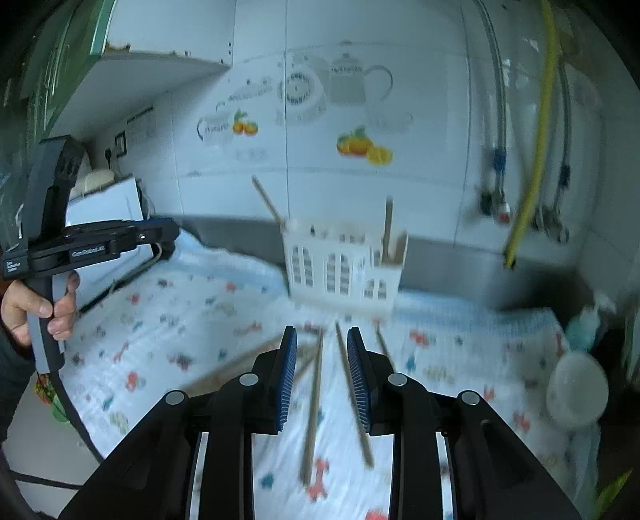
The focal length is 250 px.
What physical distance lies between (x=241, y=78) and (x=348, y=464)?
653 millimetres

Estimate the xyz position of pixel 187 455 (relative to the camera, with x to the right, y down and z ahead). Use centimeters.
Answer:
(-3.7, 5.2, 4.7)

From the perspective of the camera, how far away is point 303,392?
0.949ft

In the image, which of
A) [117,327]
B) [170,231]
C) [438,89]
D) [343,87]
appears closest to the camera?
[170,231]

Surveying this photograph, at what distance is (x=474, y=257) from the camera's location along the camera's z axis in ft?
1.268

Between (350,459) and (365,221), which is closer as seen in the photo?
(350,459)

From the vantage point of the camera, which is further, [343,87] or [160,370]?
[343,87]

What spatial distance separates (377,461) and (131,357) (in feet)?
1.326

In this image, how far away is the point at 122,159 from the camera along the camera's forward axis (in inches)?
22.64

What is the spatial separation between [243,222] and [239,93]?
0.953ft

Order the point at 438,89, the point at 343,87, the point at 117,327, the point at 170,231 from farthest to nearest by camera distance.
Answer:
1. the point at 117,327
2. the point at 343,87
3. the point at 438,89
4. the point at 170,231

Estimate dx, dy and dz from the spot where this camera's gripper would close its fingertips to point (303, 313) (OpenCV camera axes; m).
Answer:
(-0.028, 0.036, 0.298)

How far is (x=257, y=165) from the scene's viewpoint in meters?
0.463

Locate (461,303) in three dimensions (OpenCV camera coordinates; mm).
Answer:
(280, 61, 427)

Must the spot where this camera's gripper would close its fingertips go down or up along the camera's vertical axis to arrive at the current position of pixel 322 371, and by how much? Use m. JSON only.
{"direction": "down", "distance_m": 0.100}

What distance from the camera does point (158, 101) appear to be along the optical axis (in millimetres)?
435

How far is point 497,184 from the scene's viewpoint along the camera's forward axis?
0.303 meters

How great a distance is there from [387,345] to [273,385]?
1.035 ft

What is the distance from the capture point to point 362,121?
0.361 meters

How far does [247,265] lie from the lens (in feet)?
1.729

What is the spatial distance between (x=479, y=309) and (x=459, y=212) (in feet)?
0.641

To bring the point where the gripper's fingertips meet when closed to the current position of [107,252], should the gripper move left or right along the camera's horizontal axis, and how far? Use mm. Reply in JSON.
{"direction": "left", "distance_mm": 155}

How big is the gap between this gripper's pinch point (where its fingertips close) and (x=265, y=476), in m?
0.199

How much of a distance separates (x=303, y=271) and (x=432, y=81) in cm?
39.9

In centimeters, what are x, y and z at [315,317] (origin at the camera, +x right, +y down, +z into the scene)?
(-0.6, 7.7, 41.7)

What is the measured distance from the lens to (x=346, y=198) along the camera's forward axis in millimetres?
443

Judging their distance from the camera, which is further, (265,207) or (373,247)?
(265,207)
